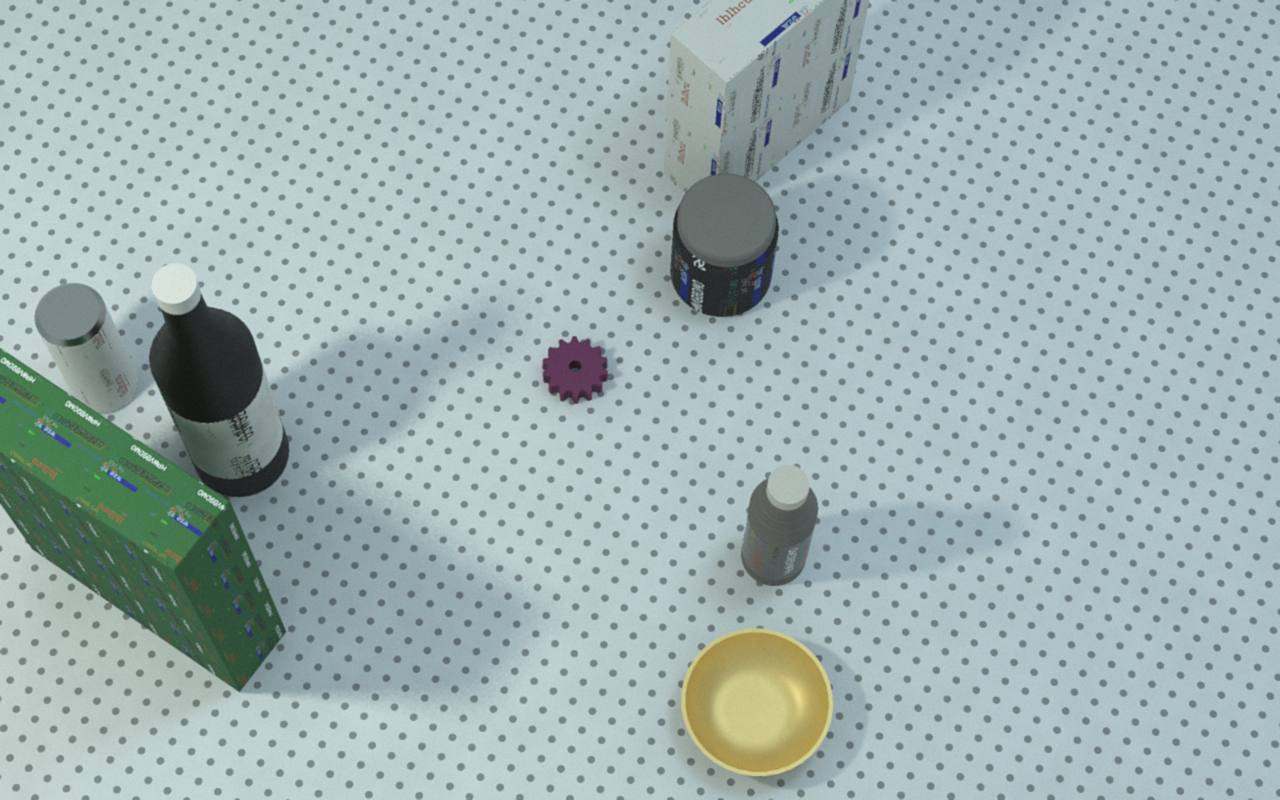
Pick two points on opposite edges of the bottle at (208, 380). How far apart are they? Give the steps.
Physical size ≈ 7.3 cm
Endpoints: (164, 400), (259, 358)
Size in the image = √((259 − 164)² + (400 − 358)²) = 104 px
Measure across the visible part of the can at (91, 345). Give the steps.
Physical size ≈ 5.1 cm
Endpoints: (56, 363), (118, 332)
Size in the image = √((118 − 56)² + (363 − 332)²) = 69 px
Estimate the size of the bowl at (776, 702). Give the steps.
Physical size ≈ 11.3 cm
Endpoints: (681, 702), (832, 702)
Size in the image = 832 − 681 = 151 px
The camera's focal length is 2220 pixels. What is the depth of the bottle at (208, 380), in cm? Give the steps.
Distance = focal length × physical size / size in the image = 2220 × 7.3 / 104 = 155.8 cm
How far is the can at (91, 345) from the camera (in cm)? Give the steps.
Distance = focal length × physical size / size in the image = 2220 × 5.1 / 69 = 164.1 cm
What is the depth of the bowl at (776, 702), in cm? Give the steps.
Distance = focal length × physical size / size in the image = 2220 × 11.3 / 151 = 166.1 cm
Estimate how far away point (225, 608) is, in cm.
155.0
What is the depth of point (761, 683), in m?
1.688
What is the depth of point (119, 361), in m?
1.718
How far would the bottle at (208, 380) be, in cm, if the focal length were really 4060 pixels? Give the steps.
Distance = focal length × physical size / size in the image = 4060 × 7.3 / 104 = 285.0 cm
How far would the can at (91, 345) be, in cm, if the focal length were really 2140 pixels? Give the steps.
Distance = focal length × physical size / size in the image = 2140 × 5.1 / 69 = 158.2 cm
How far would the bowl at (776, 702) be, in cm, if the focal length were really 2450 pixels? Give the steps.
Distance = focal length × physical size / size in the image = 2450 × 11.3 / 151 = 183.3 cm
